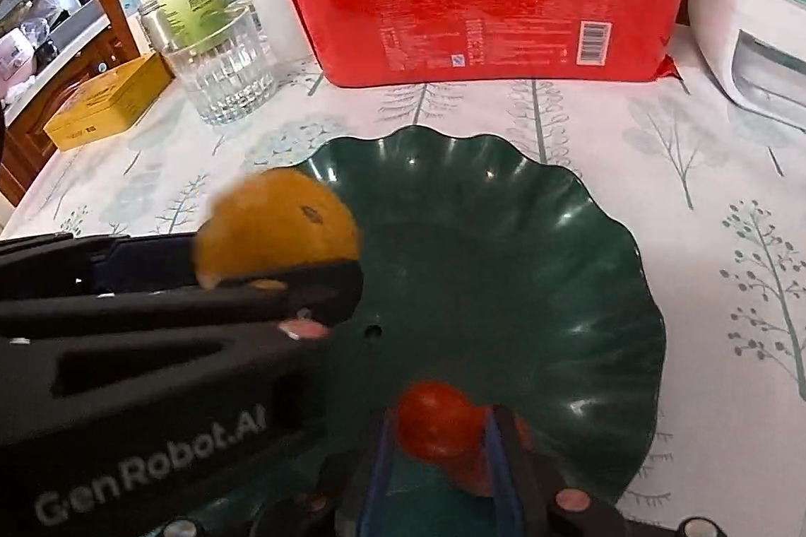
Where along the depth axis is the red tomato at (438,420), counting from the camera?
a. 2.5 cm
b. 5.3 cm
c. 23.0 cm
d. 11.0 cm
d. 11.0 cm
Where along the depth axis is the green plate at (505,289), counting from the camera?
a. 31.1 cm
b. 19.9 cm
b. 19.9 cm
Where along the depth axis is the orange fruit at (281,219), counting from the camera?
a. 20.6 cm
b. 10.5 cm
b. 10.5 cm
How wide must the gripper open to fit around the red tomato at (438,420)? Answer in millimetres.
23 mm
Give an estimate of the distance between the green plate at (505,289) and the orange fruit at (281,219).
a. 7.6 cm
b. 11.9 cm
b. 11.9 cm
